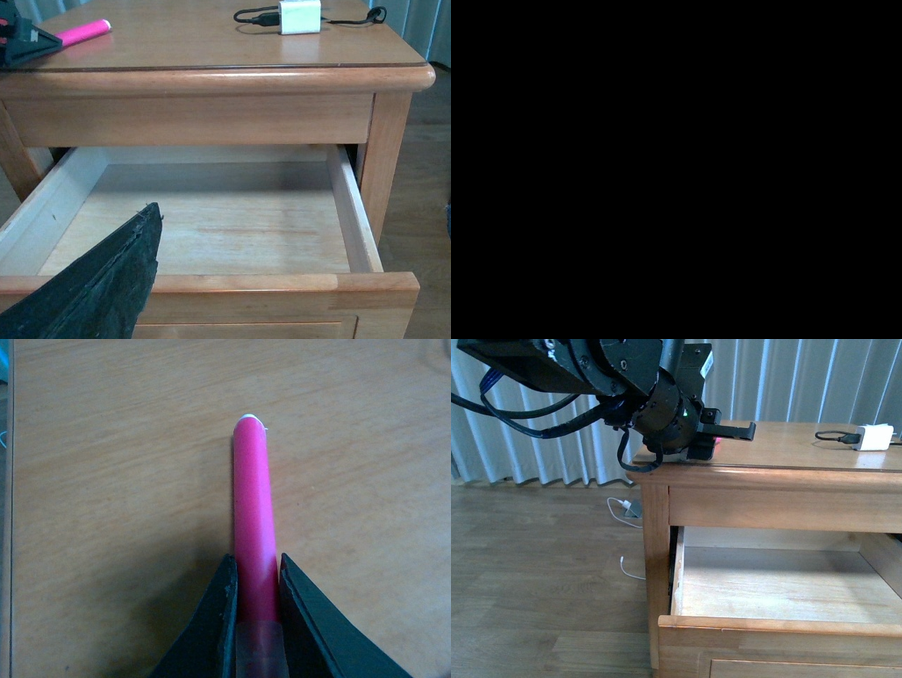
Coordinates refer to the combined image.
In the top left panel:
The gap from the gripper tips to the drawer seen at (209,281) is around 17 centimetres.
